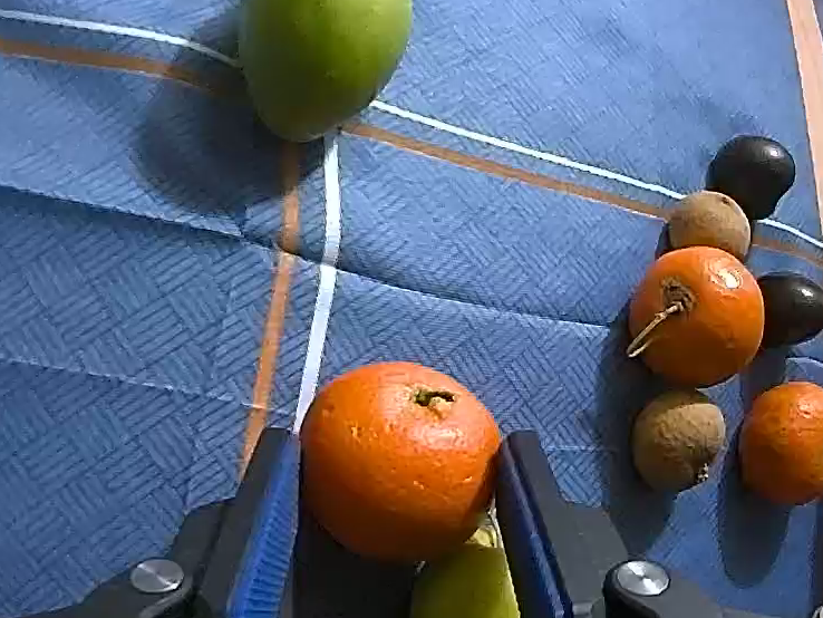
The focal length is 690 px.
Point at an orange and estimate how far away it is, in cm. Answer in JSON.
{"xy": [399, 445], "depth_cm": 11.5}
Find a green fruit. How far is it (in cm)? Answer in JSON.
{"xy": [325, 2], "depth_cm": 12.9}
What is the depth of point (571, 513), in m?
0.095
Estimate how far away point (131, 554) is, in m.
0.120
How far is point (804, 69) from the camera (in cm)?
24.4
